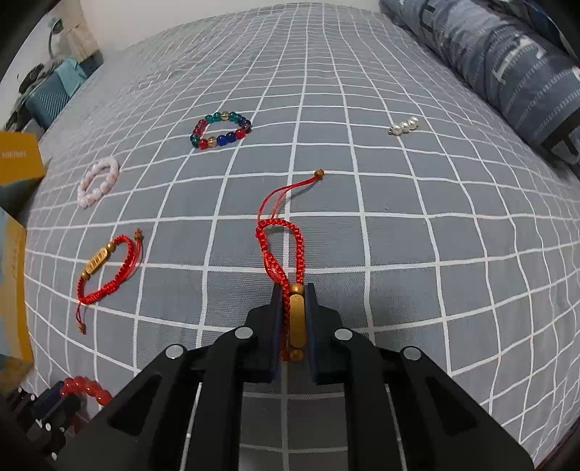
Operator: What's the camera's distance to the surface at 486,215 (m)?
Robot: 0.138 metres
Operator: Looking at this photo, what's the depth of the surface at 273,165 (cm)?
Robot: 17.0 centimetres
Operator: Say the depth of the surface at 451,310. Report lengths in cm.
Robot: 11.1 centimetres
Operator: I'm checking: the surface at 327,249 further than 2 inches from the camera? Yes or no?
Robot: Yes
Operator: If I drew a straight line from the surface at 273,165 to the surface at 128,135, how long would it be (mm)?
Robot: 246 millimetres
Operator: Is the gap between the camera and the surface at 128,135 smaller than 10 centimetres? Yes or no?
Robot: No
